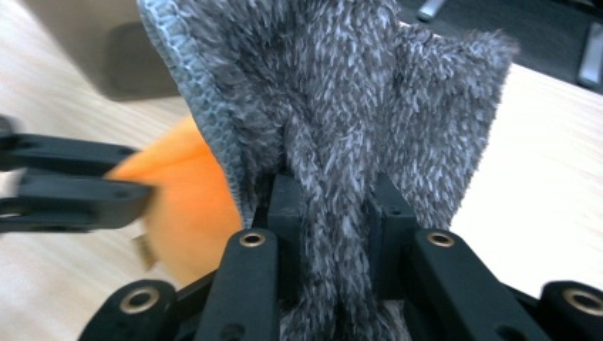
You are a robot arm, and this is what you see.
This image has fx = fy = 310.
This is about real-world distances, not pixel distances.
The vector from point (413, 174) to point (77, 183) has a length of 4.5 in.
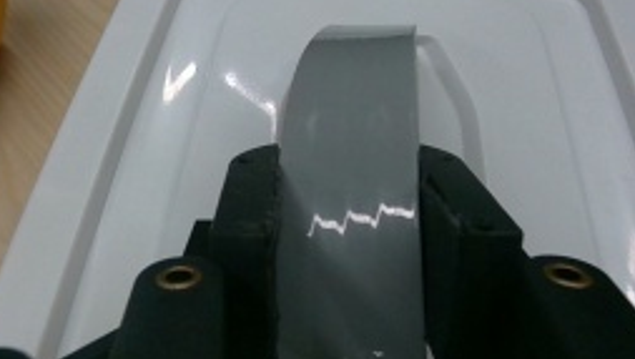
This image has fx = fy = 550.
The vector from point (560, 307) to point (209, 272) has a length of 1.7 in.
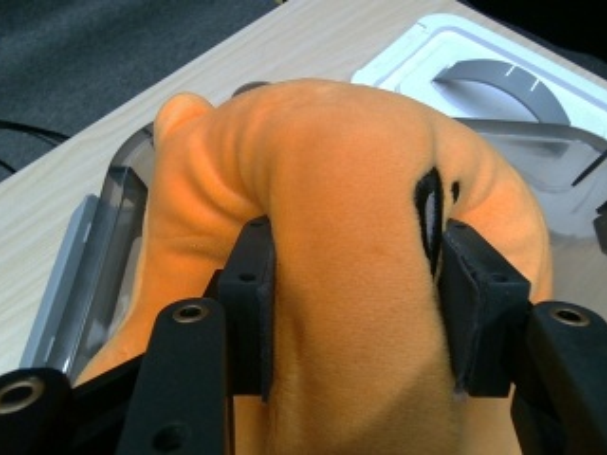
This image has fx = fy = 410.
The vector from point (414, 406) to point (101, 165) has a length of 13.3 in.
